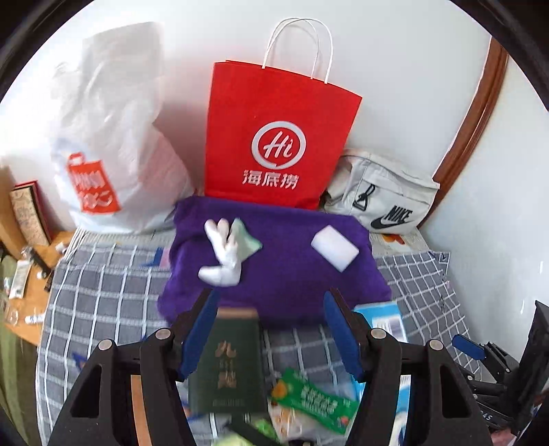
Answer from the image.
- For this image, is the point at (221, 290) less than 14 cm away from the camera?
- no
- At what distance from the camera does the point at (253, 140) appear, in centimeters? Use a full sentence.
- From the viewpoint of this photo, the point at (253, 140) is 29.6 cm away.
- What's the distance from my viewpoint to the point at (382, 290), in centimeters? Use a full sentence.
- In camera coordinates, the point at (382, 290) has a depth of 32.5 cm.
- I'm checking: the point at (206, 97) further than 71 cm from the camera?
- no
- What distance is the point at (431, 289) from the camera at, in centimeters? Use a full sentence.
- In camera coordinates, the point at (431, 289) has a depth of 40.6 cm.
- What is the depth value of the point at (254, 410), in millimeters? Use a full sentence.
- From where the picture was taken, the point at (254, 410) is about 155 mm away.
